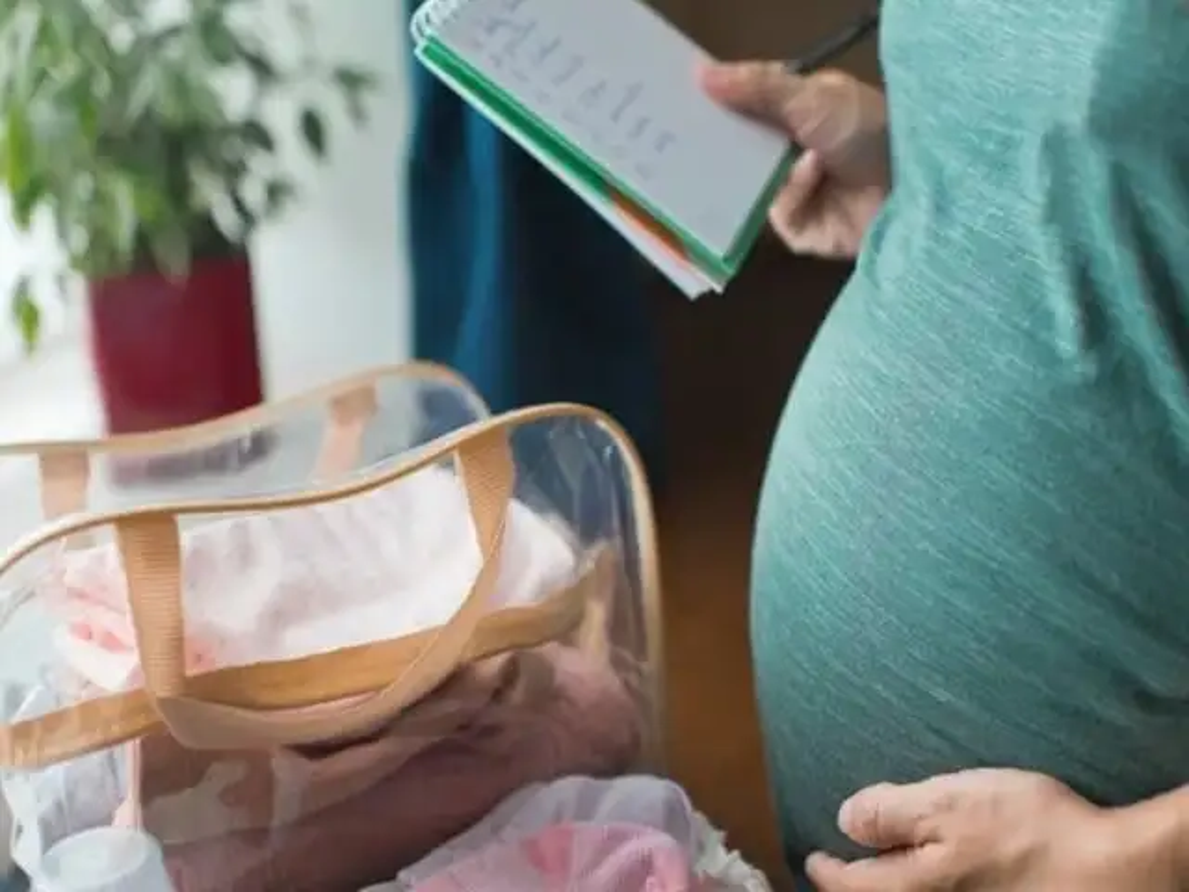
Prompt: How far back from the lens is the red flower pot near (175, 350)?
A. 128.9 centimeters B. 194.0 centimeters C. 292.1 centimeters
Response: B.

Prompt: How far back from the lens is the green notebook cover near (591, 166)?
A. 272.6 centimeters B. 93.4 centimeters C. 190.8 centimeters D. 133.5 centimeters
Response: D.

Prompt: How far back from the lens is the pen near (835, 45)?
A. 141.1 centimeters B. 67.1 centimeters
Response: A.

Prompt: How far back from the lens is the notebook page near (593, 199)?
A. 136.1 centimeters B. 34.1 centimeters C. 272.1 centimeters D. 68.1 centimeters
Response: A.

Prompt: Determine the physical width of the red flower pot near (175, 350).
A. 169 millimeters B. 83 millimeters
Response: A.

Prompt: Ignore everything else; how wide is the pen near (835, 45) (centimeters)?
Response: 1.1 centimeters.

